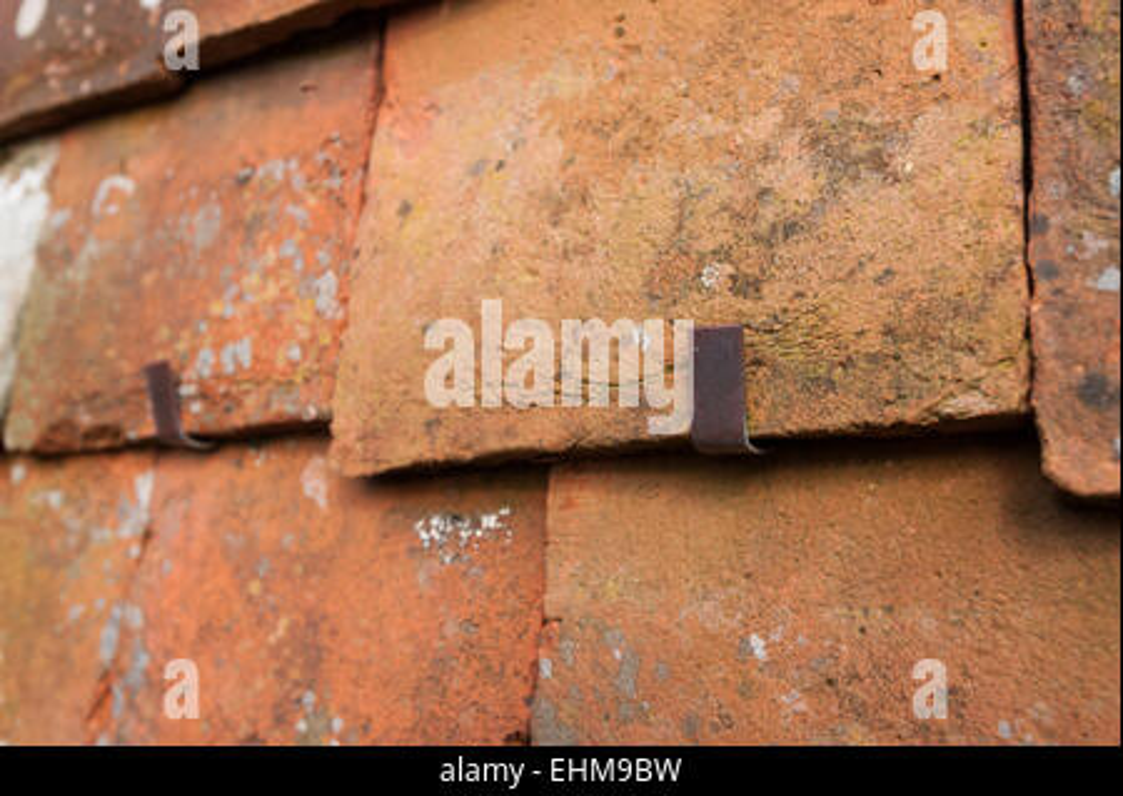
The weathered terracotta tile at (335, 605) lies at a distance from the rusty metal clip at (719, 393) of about 5.7 in.
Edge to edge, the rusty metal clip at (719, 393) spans 0.5 in.
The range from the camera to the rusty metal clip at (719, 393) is 16.0 in.
